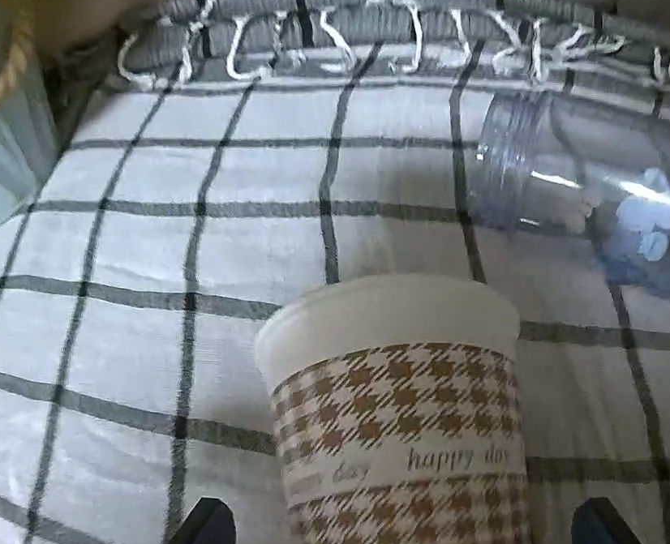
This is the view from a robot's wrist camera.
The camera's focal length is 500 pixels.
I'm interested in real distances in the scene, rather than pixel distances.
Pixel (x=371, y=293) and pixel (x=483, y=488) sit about 4.8 cm from each other.
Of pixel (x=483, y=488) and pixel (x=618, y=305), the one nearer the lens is pixel (x=483, y=488).
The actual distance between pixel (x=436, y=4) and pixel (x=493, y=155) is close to 16.5 cm.
